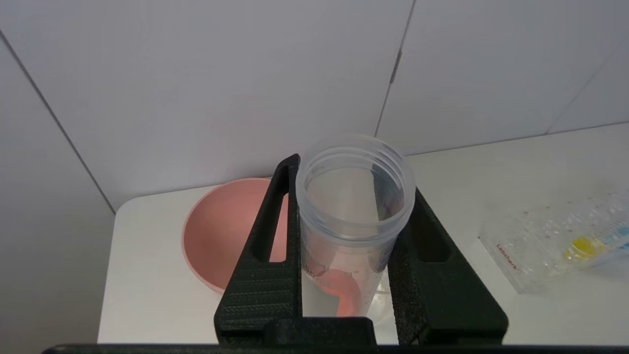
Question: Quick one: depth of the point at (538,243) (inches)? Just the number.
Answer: 17.2

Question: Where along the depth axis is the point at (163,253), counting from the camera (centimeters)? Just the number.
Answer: 40.6

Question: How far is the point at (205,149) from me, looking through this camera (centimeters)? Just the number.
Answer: 42.8

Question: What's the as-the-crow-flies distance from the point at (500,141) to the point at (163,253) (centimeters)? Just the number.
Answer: 60.1

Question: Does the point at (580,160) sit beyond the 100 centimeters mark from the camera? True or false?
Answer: false

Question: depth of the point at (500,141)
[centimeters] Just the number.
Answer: 59.4

